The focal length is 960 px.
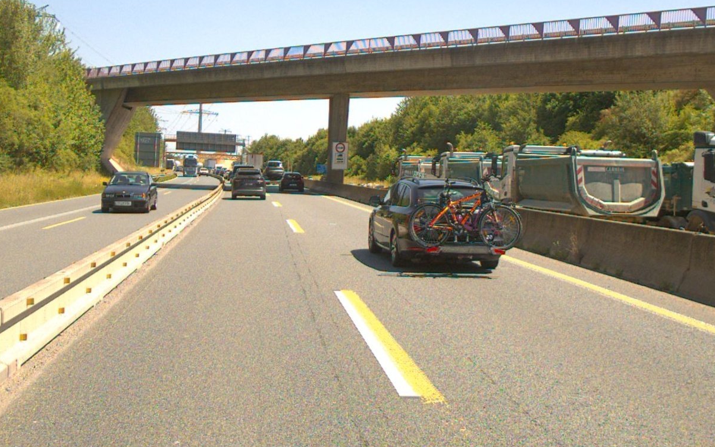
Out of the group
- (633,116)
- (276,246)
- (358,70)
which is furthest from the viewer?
(633,116)

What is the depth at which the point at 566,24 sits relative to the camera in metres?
53.7

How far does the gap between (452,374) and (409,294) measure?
4812mm

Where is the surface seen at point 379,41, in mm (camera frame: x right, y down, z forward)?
(1476, -11734, 64851)

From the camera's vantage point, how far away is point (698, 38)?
47.8m

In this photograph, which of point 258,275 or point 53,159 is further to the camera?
point 53,159

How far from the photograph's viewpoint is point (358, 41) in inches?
2622

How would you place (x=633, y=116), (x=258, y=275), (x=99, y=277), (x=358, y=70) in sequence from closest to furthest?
(x=99, y=277) < (x=258, y=275) < (x=358, y=70) < (x=633, y=116)

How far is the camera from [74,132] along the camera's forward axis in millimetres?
73041

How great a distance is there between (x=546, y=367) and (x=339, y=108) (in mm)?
66623

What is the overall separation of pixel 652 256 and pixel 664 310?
3563 mm

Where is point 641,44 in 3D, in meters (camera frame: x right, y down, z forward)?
(14.57, -8.77, 50.03)

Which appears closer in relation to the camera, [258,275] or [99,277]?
[99,277]

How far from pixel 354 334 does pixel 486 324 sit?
65.3 inches

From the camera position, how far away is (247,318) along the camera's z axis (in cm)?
1008

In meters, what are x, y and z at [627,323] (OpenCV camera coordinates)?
(2.88, 1.01, 10.57)

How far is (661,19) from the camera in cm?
4948

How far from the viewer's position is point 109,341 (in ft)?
27.7

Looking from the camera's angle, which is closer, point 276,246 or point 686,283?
point 686,283

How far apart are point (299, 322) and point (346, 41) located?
5927cm

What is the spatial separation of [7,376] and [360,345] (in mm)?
3168

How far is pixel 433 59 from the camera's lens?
2404 inches

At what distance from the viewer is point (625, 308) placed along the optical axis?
1162 centimetres
